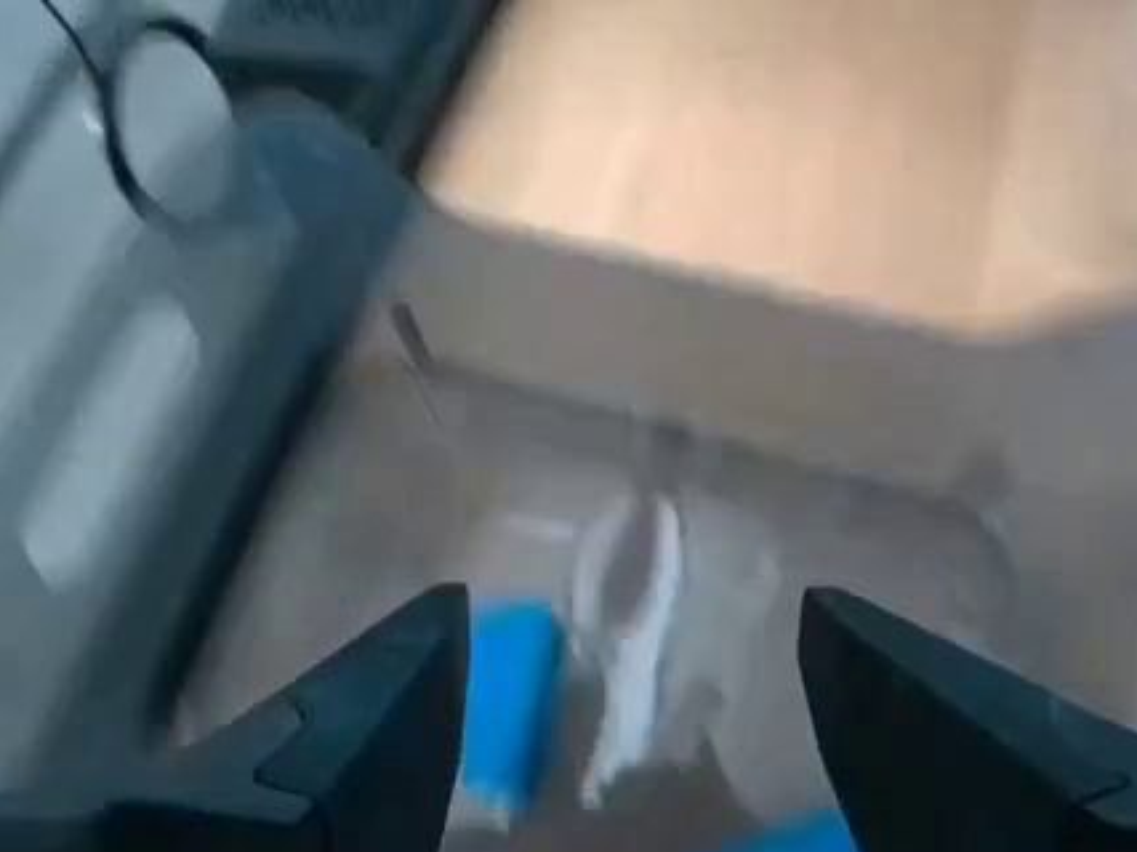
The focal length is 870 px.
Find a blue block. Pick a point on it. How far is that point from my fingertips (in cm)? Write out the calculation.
Where the fingertips would meet: at (638, 638), depth ≈ 11.0 cm
Blue block: at (512, 637), depth ≈ 18.5 cm
Ahead = object depth - fingertip depth = 18.5 - 11.0 = 7.5 cm
Right of the fingertips ≈ -2.0 cm
Down from the fingertips ≈ 1.3 cm
Total distance = √(ahead² + right² + down²) = √(7.5² + (-2.0)² + 1.3²) = 7.9 cm
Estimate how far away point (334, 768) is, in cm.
6.3
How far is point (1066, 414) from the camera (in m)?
0.16
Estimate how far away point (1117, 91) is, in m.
0.25
